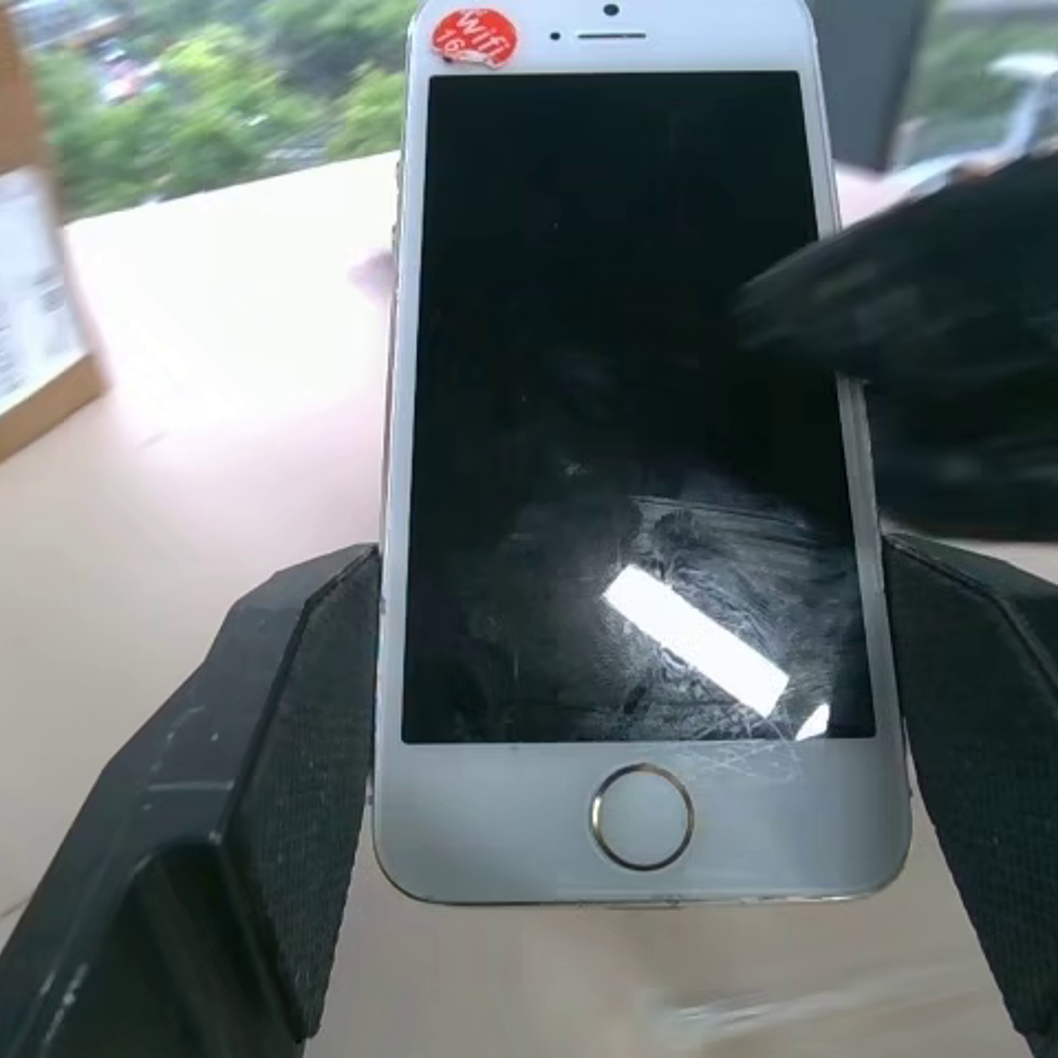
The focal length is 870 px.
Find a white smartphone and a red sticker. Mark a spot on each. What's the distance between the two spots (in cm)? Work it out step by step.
White smartphone: pixel (638, 688), depth ≈ 9.3 cm
Red sticker: pixel (477, 34), depth ≈ 12.3 cm
Offset across the image ≈ 9.1 cm
Depth offset = 12.3 - 9.3 = 3.0 cm
Straight-line distance = √(offset across the image² + depth offset²) = √(9.1² + 3.0²) = 9.6 cm
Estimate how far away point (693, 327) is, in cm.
10.7
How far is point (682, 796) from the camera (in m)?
0.088
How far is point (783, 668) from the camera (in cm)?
9.3
